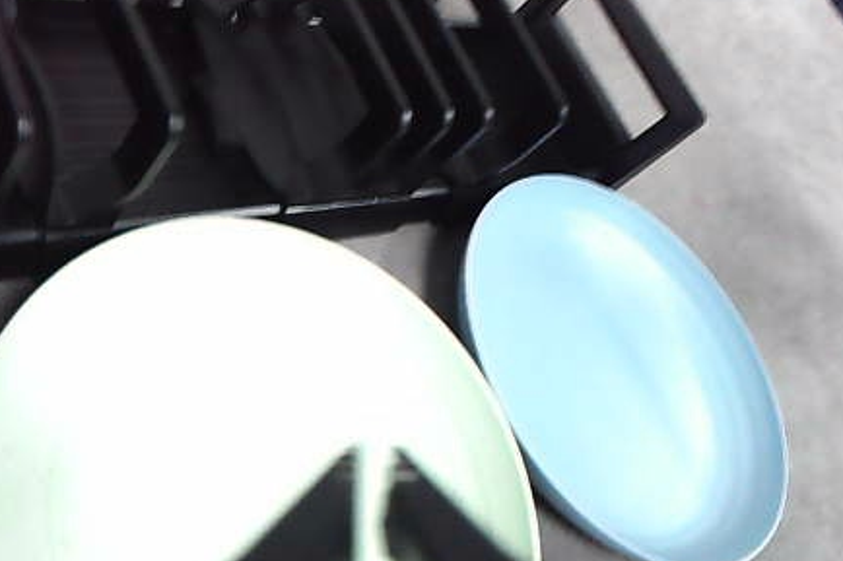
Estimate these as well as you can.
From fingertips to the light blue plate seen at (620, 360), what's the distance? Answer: Around 33.5 centimeters
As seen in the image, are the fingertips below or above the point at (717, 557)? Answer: Above
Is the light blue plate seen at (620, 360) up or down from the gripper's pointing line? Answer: Down
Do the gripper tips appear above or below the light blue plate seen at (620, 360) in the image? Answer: Below
